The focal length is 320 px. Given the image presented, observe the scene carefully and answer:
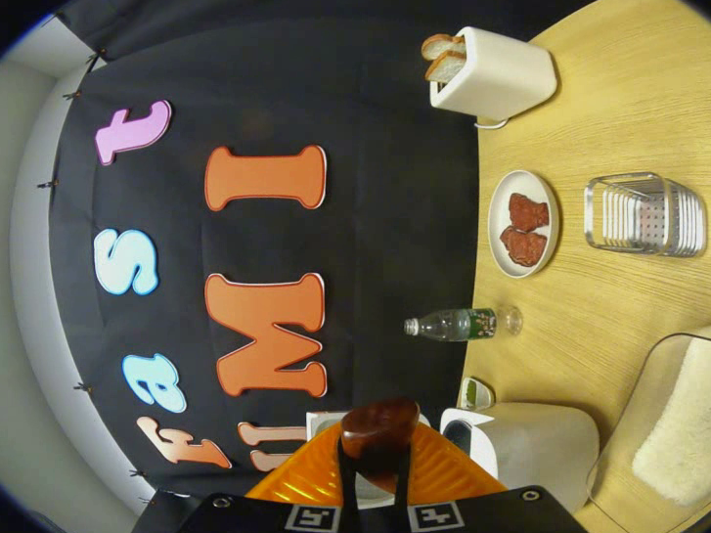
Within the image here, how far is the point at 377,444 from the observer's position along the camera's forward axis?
9.4cm

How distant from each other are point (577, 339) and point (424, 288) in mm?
428

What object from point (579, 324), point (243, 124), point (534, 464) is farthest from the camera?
point (243, 124)

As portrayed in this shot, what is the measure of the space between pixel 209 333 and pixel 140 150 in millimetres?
589

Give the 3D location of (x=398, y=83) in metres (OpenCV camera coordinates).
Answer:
(0.101, -0.521, 0.656)

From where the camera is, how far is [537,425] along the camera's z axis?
0.818ft

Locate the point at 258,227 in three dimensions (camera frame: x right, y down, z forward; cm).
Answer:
(-22.5, -10.4, 70.0)

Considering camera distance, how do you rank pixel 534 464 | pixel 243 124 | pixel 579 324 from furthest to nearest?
pixel 243 124 > pixel 579 324 > pixel 534 464

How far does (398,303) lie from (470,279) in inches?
7.88

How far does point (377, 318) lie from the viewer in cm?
75.3

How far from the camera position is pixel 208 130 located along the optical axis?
0.652 m

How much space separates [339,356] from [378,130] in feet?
2.078

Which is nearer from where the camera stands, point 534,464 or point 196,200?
point 534,464

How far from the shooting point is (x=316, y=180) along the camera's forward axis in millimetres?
699

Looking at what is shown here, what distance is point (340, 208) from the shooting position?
0.710 meters

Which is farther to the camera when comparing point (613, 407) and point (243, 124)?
point (243, 124)

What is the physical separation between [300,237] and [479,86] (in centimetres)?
51.5

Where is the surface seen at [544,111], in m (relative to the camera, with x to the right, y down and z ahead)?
(0.299, -0.289, 0.381)

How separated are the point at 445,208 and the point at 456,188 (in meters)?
0.066

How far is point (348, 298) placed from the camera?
74.0 cm

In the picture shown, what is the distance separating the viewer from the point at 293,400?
2.512 ft

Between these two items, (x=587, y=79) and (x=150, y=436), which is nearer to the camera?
(x=587, y=79)

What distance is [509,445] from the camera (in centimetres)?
22.8
